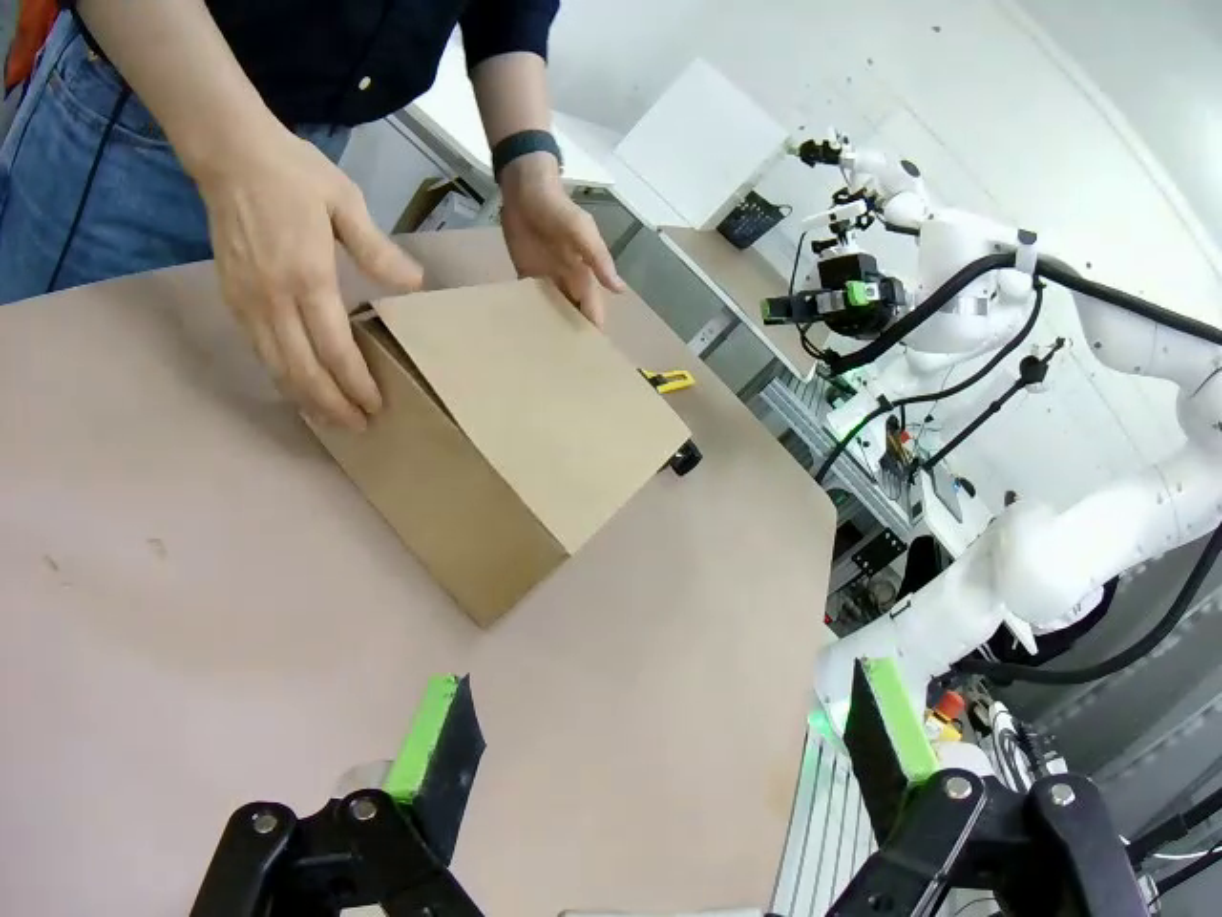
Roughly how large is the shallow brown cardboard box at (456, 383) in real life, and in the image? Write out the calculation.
Physical span ~ 18.2 cm
Endpoints: (383, 300), (591, 536)
Apparent span = sqrt((591 - 383)**2 + (536 - 300)**2) = 315 px
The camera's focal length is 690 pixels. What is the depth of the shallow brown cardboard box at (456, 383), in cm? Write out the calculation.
Depth = focal length * physical span / apparent span = 690 * 18.2 / 315 = 39.9 cm
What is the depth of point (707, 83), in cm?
192.4
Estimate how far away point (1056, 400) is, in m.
2.976
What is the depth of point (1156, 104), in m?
2.165
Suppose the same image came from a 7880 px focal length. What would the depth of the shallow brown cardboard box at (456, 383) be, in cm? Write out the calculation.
Depth = focal length * physical span / apparent span = 7880 * 18.2 / 315 = 455.3 cm
